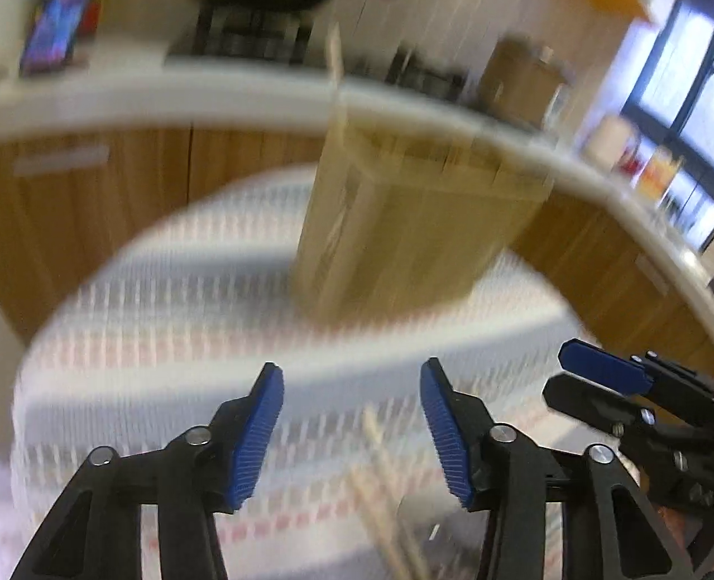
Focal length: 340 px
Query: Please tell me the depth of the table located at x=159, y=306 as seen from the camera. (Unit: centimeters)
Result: 23.8 cm.
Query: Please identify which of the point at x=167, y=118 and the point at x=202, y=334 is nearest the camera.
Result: That would be the point at x=202, y=334.
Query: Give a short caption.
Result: Robot grippers over a striped kitchen table
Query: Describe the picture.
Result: A blurry kitchen view shows a black gripper with blue pads over a striped tablecloth, with utensils and a tan container on it, and another gripper at the right.
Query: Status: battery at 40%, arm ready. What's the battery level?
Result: 40%
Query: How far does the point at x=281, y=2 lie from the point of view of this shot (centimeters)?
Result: Roughly 39.6 cm from the viewpoint.
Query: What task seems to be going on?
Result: A robot seems to be handling the utensils on the table, perhaps to sort them into the tan container.
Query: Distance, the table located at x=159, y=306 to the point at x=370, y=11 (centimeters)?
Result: Roughly 95.3 cm.
